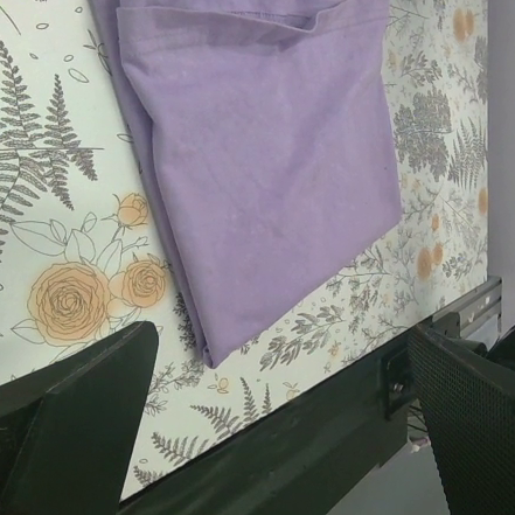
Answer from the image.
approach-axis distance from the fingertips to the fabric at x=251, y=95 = 0.187 m
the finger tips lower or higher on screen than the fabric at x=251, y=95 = lower
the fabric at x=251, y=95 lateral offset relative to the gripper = 0.019 m left
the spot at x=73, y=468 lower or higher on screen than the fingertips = lower
